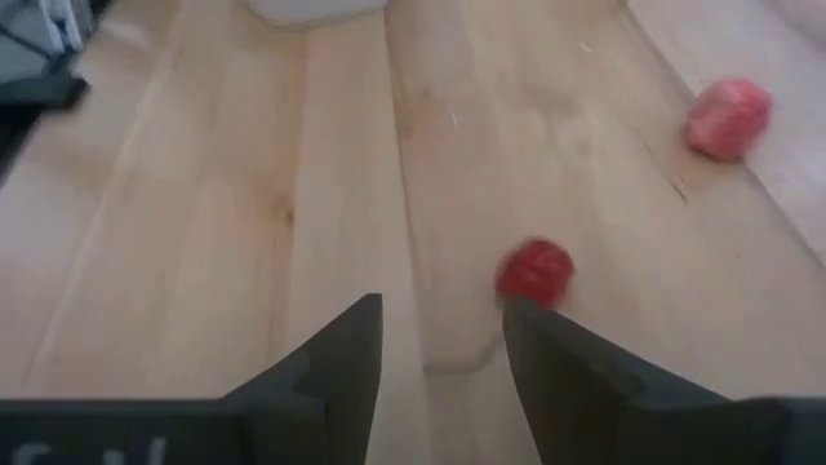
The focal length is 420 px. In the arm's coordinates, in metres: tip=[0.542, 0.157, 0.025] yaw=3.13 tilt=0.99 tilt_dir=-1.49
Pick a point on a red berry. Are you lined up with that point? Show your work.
Red berry: pixel (537, 269)
Going straight down, the gripper lands at: (456, 350)
Error right in the image ≈ 0.028 m
Error up in the image ≈ 0.019 m
Image right, in the arm's axes = (cos(yaw), sin(yaw)) = (cos(3.13), sin(3.13)) = (-1.000, 0.012)
Image up, in the arm's axes = (-sin(yaw), cos(yaw)) = (-0.012, -1.000)
Move = error right · image right + error up · image up = 0.028 · (-1.000, 0.012) + 0.019 · (-0.012, -1.000) = (-0.028, -0.019) m
Target = tip + move = (0.542, 0.157) + (-0.028, -0.019) = (0.514, 0.138) m
Distance to move = √((-0.028)² + (-0.019)²) = 0.034 m
Lined up (within 0.02 m)? 0.034 ≥ 0.02, so no
